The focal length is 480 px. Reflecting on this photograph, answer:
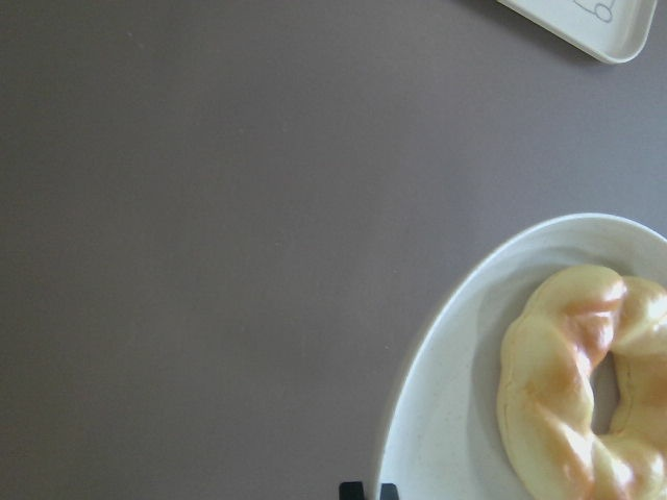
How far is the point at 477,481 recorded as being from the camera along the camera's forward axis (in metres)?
0.18

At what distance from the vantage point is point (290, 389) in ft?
1.03

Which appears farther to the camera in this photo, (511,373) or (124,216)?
(124,216)

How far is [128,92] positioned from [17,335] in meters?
0.15

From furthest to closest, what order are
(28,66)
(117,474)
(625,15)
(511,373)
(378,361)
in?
(625,15), (378,361), (117,474), (28,66), (511,373)

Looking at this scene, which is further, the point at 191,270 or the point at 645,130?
the point at 645,130

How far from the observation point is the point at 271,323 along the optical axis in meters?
0.31

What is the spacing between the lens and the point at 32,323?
0.26 m

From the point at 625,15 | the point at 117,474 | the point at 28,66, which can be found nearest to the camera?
the point at 28,66

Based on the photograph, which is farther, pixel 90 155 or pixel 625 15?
pixel 625 15

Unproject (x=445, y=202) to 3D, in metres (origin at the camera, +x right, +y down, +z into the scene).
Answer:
(0.079, -0.036, 0.345)

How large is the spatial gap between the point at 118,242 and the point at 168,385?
3.53 inches

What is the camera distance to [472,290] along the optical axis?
18.5cm

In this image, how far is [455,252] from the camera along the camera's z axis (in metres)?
0.35

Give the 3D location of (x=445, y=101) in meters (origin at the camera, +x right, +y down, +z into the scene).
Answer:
(0.078, -0.106, 0.340)

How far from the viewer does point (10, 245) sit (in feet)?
0.85

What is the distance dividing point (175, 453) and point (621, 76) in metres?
0.43

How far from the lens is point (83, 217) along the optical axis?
0.27 metres

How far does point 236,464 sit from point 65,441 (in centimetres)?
9.9

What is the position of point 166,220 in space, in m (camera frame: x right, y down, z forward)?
(-0.098, -0.019, 0.283)

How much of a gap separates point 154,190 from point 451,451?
21.0 cm

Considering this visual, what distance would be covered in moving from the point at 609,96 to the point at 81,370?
428 millimetres

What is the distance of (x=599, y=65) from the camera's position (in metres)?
0.39
